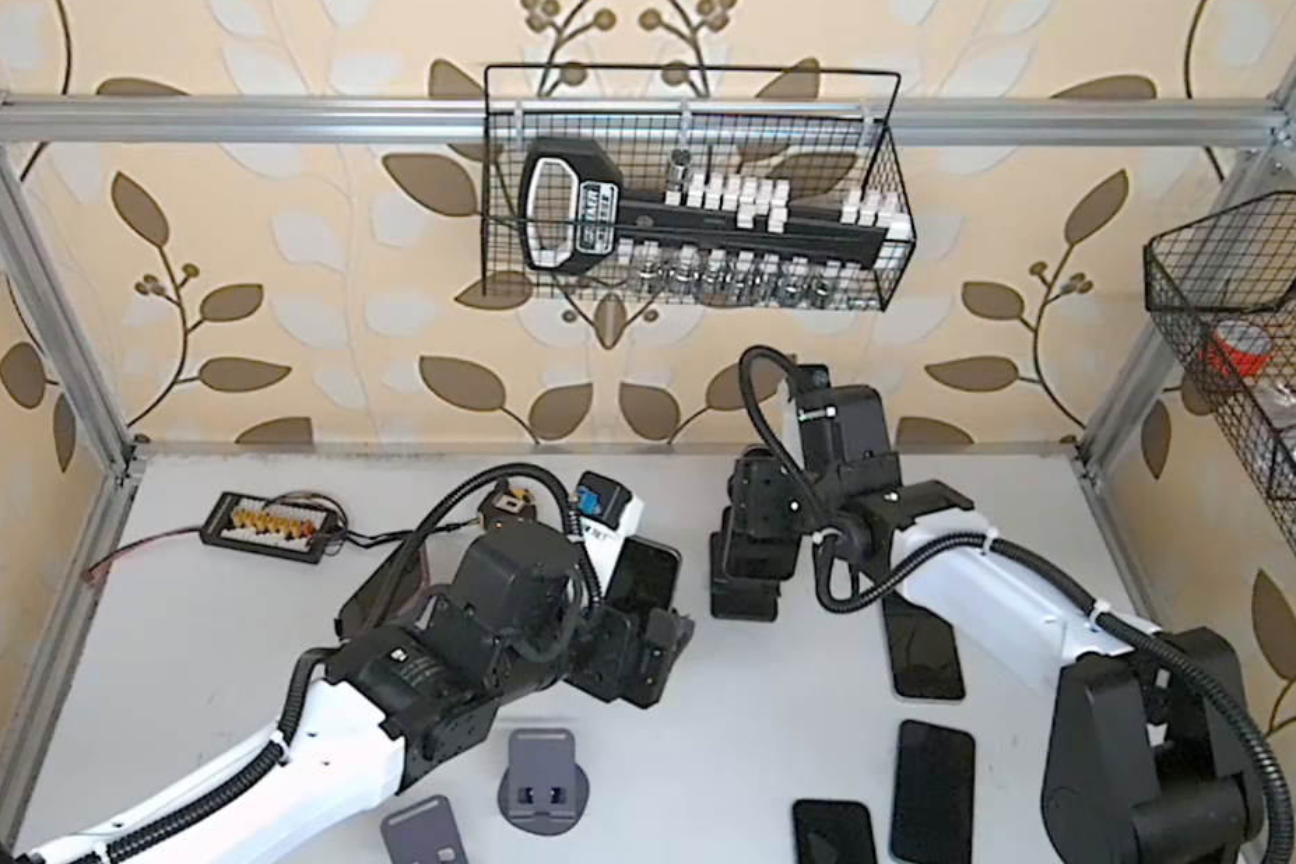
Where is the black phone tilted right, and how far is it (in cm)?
(931, 792), 93.1 cm
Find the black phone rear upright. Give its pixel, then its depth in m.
(734, 522), 0.921 m
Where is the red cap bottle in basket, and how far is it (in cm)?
(1230, 344), 88.0 cm
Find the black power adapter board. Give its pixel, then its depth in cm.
(298, 524), 113.5 cm
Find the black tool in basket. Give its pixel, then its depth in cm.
(578, 211), 85.9 cm
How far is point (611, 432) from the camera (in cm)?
125.2
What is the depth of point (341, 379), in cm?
119.0
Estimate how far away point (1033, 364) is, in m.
1.175
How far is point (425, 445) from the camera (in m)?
1.257
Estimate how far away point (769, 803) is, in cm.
94.2
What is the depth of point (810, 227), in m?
0.843
